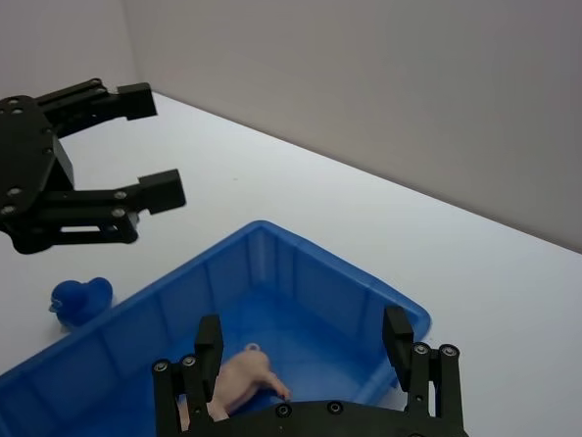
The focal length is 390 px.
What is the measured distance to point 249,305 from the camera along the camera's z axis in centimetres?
36.2

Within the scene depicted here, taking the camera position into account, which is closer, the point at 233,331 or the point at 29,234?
the point at 29,234

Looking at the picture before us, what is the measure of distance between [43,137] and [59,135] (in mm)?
26

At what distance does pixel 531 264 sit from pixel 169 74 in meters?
0.717

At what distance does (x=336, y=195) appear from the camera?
0.519 m

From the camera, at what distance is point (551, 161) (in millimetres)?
417

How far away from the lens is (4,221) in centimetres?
15.5

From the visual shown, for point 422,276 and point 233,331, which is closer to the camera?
point 233,331

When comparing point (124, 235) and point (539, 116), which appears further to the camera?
point (539, 116)

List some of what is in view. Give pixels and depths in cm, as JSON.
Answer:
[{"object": "rounded blue doll", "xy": [77, 299], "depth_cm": 32.3}, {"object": "pig", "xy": [236, 380], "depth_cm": 27.2}]

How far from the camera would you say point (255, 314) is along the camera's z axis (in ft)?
1.161

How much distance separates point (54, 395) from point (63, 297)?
0.289 feet

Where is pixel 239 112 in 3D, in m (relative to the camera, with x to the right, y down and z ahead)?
(-0.093, -0.192, 0.698)

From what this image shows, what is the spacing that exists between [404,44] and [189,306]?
1.256ft

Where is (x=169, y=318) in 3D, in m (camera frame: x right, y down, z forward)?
(-0.097, 0.081, 0.309)

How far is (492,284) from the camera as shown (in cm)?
39.2

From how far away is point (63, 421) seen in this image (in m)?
0.266

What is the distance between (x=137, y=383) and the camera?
29.7 centimetres
